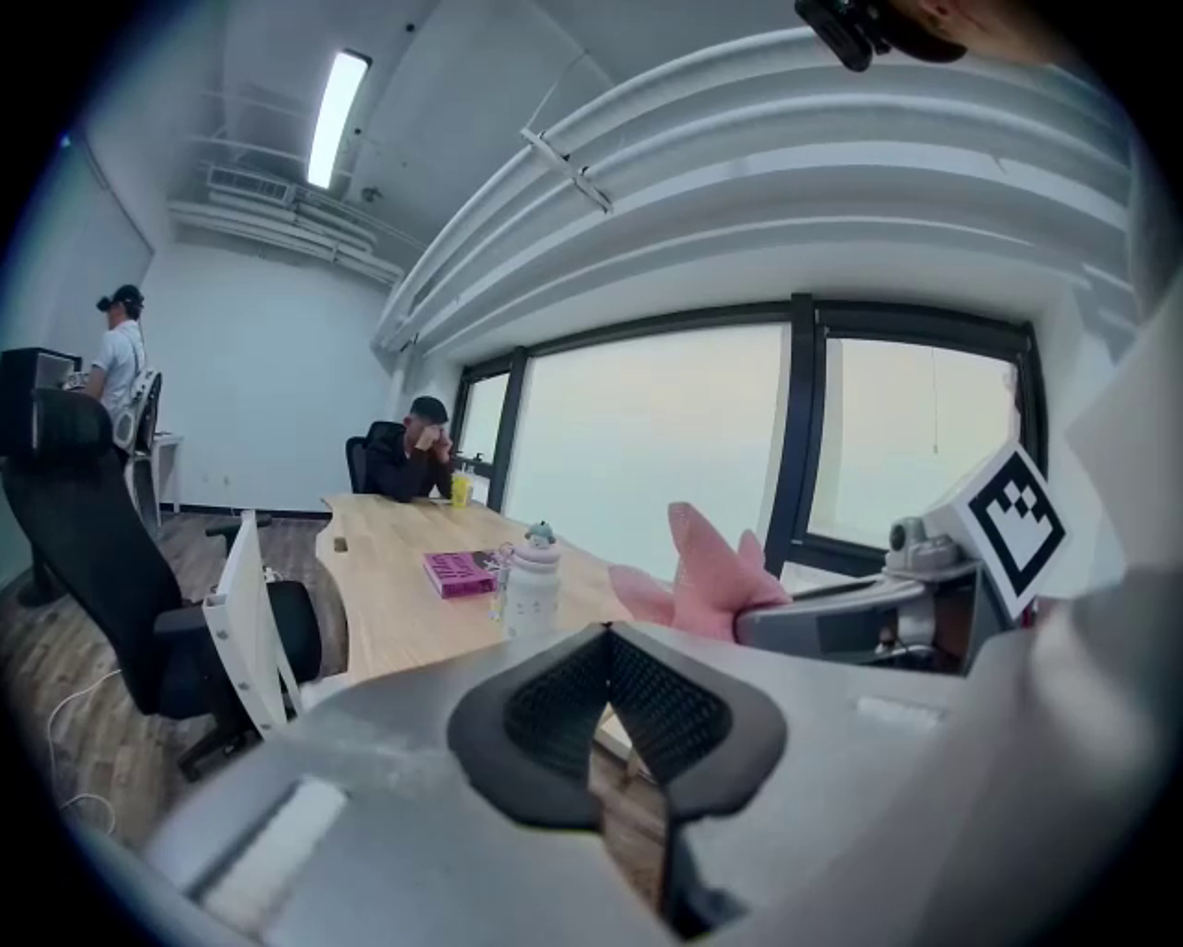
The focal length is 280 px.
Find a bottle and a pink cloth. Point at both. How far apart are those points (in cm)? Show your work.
Bottle: pixel (531, 583), depth ≈ 35.0 cm
Pink cloth: pixel (721, 583), depth ≈ 14.8 cm
Gap across the image ≈ 17.7 cm
Depth gap = 35.0 - 14.8 = 20.2 cm
Straight-line distance = sqrt(gap across the image^2 + depth gap^2) = sqrt(17.7^2 + 20.2^2) = 26.9 cm
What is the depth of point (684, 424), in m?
1.13
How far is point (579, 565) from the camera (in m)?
0.80
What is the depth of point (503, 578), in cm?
36.8
